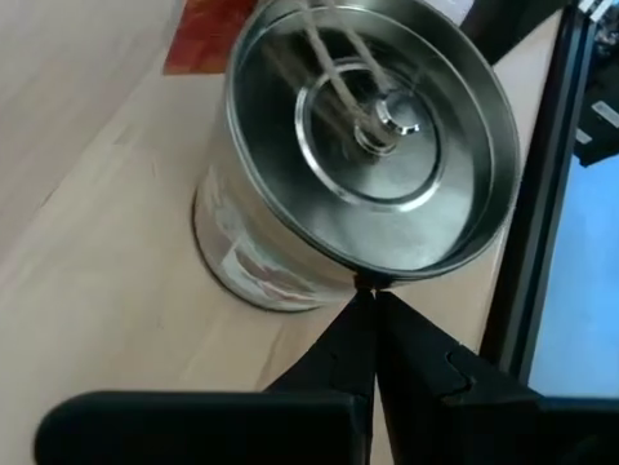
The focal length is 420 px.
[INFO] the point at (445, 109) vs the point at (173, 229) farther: the point at (173, 229)
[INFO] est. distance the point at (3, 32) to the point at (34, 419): 13.9 cm
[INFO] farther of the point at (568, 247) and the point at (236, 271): the point at (568, 247)
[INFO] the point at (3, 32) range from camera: 16.2 cm
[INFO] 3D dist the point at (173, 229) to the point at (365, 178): 8.6 cm
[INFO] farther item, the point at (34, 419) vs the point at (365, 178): the point at (34, 419)
